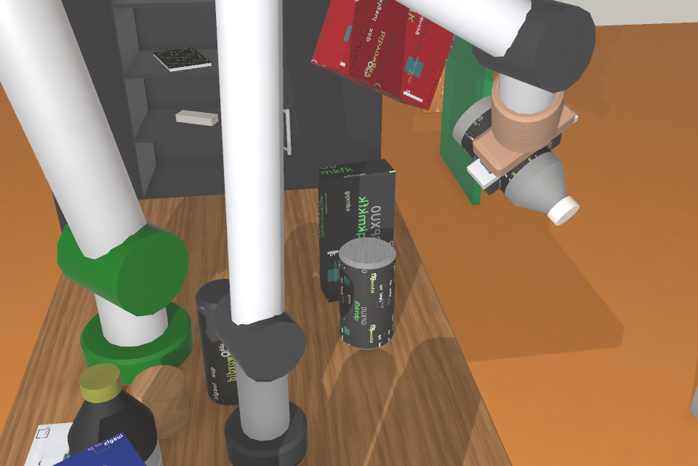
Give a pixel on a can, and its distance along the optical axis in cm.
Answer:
[366, 293], 80.1 cm

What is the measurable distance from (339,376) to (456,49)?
229.1 centimetres

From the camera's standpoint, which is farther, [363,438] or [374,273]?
[374,273]

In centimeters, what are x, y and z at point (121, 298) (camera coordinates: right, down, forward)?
(-23.4, 6.7, 72.7)

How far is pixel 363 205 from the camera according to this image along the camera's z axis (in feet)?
2.868

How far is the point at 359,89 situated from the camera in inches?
85.88

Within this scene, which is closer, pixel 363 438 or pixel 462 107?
pixel 363 438

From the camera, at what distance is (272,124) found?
0.529m

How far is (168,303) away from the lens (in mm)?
786

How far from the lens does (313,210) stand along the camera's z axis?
115.2 centimetres

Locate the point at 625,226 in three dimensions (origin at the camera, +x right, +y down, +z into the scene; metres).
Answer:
(1.038, -0.023, 2.655)

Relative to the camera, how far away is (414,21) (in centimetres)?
101.4

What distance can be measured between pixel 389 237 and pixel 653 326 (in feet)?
4.978

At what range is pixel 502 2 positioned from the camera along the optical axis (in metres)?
0.499

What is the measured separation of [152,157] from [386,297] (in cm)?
190.9

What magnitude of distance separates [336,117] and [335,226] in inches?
52.83

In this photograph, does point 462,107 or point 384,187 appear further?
point 462,107

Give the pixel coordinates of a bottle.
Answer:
[113, 415]

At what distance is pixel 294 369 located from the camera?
81.6 cm
